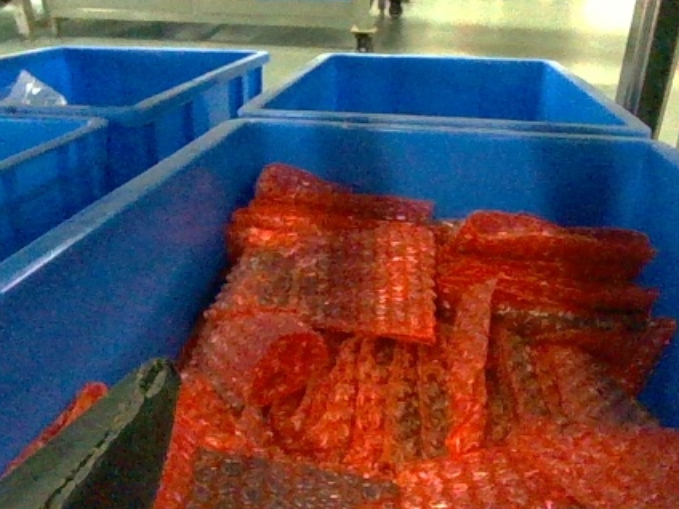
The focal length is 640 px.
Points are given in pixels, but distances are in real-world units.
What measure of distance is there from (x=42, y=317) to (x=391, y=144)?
33.0cm

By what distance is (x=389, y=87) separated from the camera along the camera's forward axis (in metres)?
0.984

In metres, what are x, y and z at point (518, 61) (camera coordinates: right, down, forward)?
(0.266, -0.289, 0.943)

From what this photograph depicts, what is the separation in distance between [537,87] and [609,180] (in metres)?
0.480

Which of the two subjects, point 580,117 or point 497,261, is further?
point 580,117

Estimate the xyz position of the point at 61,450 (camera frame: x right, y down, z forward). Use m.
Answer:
(-0.033, 0.023, 0.079)

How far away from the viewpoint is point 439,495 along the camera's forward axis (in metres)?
0.257

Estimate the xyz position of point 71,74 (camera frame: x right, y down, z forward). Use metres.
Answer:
(-0.424, -0.286, 1.035)

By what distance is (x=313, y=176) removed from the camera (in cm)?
50.8

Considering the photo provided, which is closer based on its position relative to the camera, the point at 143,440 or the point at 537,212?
the point at 143,440

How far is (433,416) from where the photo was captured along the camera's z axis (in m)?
0.325

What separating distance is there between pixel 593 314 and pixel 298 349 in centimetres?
20.4

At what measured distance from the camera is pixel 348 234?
18.24 inches

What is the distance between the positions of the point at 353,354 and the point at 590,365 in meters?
0.157

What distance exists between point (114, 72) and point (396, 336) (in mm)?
830

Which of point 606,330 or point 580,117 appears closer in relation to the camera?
point 606,330

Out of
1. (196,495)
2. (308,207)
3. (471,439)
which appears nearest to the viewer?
(196,495)

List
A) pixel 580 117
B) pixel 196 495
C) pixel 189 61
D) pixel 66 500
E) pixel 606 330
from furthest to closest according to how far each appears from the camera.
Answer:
pixel 189 61, pixel 580 117, pixel 606 330, pixel 196 495, pixel 66 500

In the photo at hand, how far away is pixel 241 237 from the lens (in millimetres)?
479

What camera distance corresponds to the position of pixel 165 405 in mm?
99

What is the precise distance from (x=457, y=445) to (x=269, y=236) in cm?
23.9

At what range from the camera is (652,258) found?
442 millimetres

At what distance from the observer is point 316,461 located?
0.286 m
